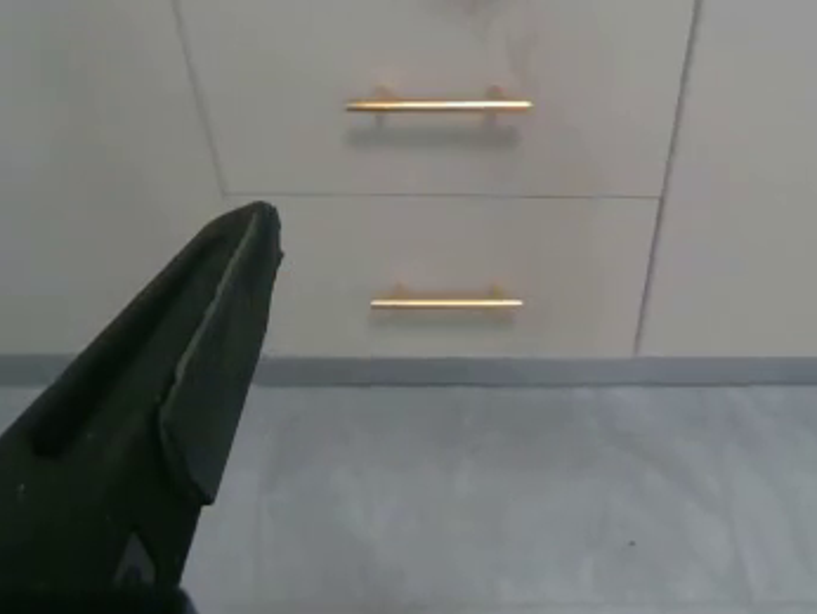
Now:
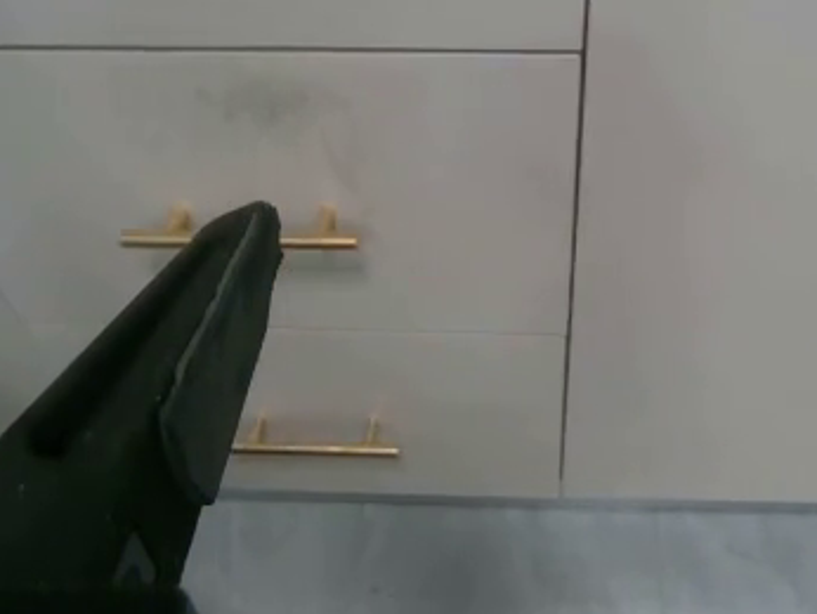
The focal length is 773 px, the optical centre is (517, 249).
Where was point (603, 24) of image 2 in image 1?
out of view
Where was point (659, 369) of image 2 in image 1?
[723, 226]
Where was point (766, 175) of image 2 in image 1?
[815, 54]
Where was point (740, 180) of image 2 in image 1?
[797, 58]
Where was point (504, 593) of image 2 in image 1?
[585, 443]
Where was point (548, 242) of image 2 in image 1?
[656, 111]
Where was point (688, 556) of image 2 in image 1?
[730, 408]
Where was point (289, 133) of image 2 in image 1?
[482, 21]
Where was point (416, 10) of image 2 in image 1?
out of view
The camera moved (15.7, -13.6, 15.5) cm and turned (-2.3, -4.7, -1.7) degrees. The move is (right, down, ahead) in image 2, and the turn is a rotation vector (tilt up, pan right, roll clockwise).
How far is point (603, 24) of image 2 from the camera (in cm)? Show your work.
Match in image 1: out of view, so can't triangulate
Depth: about 38.7 cm
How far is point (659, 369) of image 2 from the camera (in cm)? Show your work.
Match in image 1: (723, 226)
Lens distortion: small
With the camera's turn undone = (723, 226) rotated by (2.3, 4.7, 1.7) degrees = (794, 201)
Shift in y = 201 - 369 = -168 px
Pixels from centre = 201 - 249 = -48 px
Depth = (focal length * move down - pixels from centre * move ahead) / shift = (773 * (-13.6) - (-48) * 15.5) / (-168) = (-10512.8 - (-744)) / (-168) = -9768.8 / (-168) = 58.1 cm
